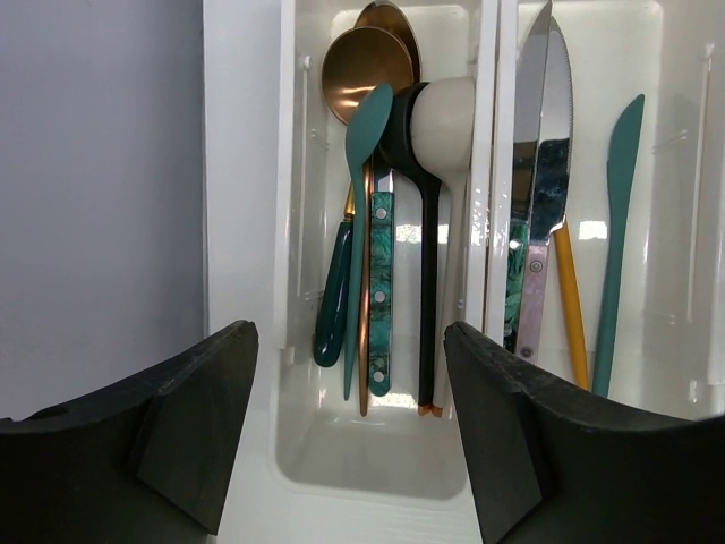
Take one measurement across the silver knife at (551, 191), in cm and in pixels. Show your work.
Actual size ~ 1.8 cm
Opposite edges: (533, 189), (567, 193)
Apparent size = sqrt((567 - 533)**2 + (193 - 189)**2) = 34 px
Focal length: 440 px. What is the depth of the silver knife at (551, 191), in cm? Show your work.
Depth = focal length * actual size / apparent size = 440 * 1.8 / 34 = 23.3 cm
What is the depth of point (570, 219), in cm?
23.9
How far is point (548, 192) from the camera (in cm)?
23.6
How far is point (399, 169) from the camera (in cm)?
22.7
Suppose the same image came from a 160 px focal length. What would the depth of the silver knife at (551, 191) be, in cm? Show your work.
Depth = focal length * actual size / apparent size = 160 * 1.8 / 34 = 8.5 cm
